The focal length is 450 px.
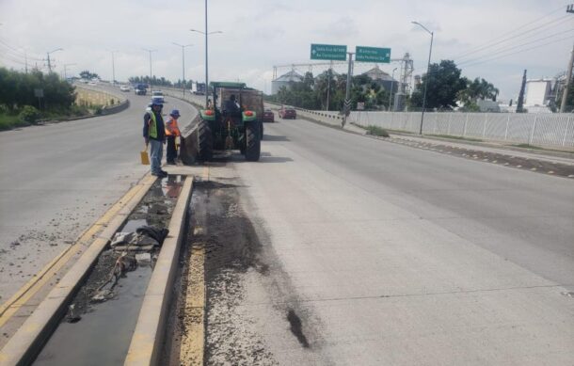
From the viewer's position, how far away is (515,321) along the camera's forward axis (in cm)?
410

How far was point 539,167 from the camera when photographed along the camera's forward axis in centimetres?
1623

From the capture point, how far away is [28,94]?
121 ft

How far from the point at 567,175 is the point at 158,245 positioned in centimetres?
1356

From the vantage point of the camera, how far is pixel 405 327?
155 inches

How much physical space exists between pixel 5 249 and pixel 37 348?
278cm

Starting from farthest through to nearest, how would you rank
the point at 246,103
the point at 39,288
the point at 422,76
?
the point at 422,76, the point at 246,103, the point at 39,288

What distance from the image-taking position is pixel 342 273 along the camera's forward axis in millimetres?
5152

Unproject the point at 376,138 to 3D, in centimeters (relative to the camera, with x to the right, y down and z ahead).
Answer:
(629, -310, 3153)

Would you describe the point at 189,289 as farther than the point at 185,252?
No

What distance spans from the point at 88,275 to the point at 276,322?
2.08 meters

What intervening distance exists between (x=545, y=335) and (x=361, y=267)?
202 centimetres

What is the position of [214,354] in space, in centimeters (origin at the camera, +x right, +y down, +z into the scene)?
(-56, 131, 344)

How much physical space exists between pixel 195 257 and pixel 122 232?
1224 millimetres

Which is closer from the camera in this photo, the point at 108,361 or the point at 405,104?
the point at 108,361

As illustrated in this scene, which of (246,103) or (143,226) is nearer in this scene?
(143,226)

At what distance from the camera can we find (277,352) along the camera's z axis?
3.52 metres

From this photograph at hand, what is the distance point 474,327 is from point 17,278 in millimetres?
4504

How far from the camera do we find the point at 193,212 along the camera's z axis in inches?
307

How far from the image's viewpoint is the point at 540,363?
344 centimetres

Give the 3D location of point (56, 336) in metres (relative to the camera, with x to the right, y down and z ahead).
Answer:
(-1.79, 1.20, 3.51)

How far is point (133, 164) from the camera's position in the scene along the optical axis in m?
13.3

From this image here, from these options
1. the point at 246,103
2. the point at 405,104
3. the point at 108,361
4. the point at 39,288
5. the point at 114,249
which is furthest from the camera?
the point at 405,104
